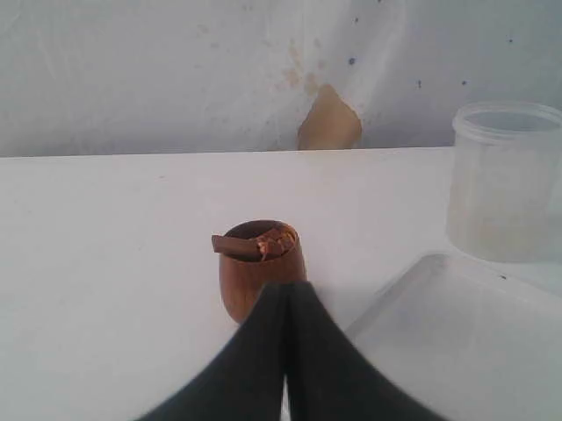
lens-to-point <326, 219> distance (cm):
53.2
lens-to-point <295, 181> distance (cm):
63.4
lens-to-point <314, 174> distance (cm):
65.2
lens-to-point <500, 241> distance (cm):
43.4
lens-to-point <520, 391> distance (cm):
30.9
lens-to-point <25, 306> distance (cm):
41.5
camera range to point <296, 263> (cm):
36.6
